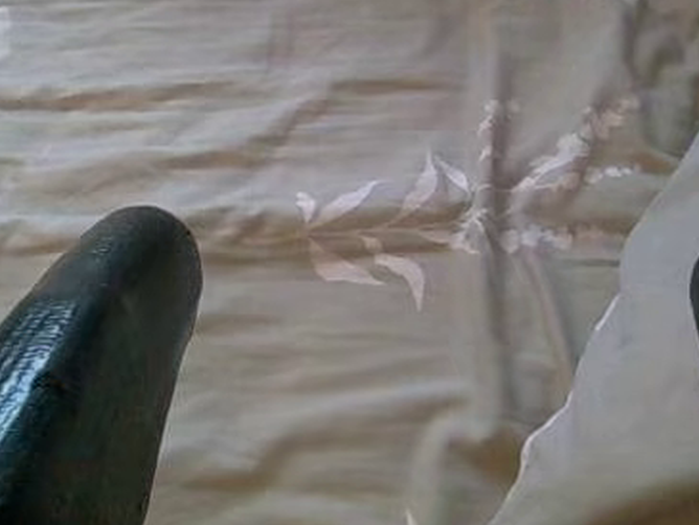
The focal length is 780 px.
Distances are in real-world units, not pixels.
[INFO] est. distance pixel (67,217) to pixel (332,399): 18.7 cm
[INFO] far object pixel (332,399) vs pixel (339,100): Pixel (339,100)
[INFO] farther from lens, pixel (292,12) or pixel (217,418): Pixel (292,12)
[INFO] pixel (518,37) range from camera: 49.9 cm
